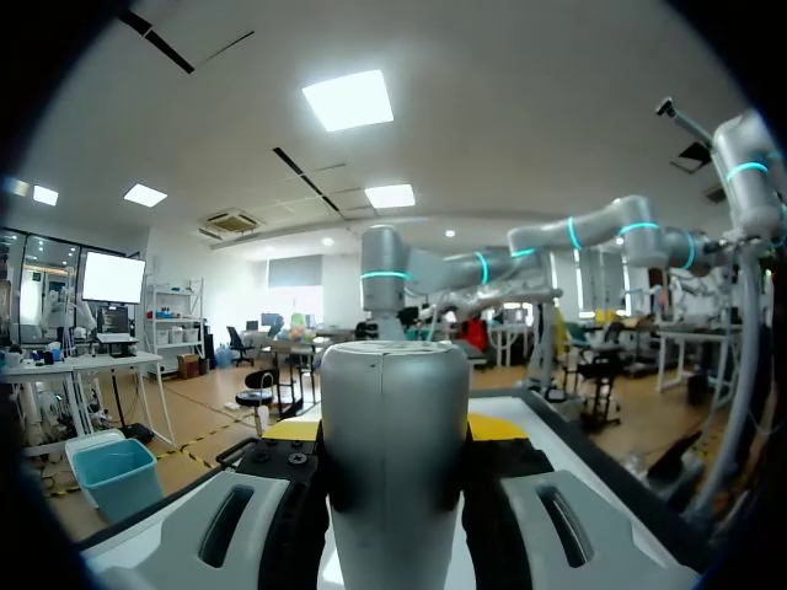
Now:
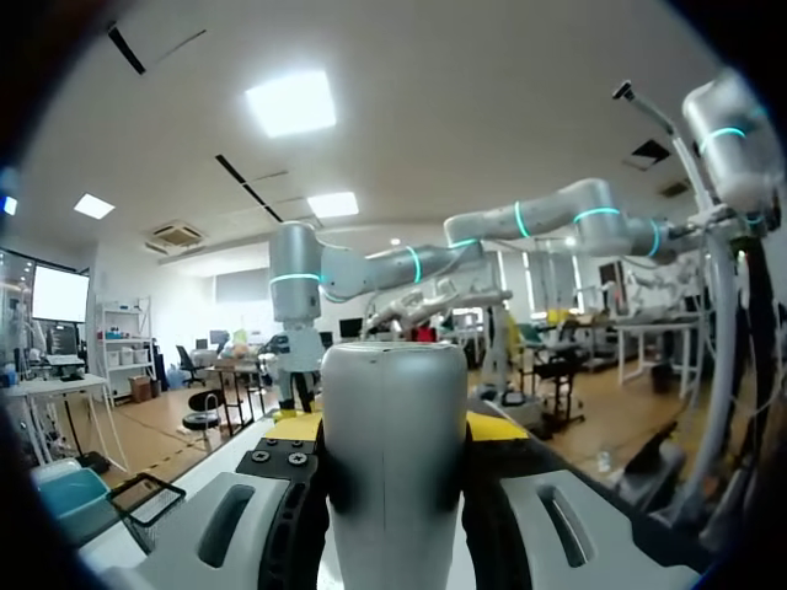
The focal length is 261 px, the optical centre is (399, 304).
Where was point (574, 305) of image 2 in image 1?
[622, 307]
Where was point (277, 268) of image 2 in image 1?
[368, 266]
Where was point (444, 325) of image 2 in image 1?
[495, 318]
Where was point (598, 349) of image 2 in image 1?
[640, 354]
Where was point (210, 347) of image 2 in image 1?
[261, 328]
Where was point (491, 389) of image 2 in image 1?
[535, 384]
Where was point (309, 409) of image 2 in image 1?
hidden
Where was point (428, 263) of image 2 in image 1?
[494, 269]
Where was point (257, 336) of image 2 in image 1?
[311, 319]
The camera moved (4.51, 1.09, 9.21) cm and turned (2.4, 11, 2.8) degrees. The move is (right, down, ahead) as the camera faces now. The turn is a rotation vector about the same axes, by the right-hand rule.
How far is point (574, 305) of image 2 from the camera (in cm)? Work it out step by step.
Match in image 1: (622, 307)
Lens distortion: too large to triangulate
Estimated depth ≈ 415.1 cm
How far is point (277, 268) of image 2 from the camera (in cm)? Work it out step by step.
Match in image 1: (368, 266)
Lens distortion: too large to triangulate
Estimated depth ≈ 44.6 cm
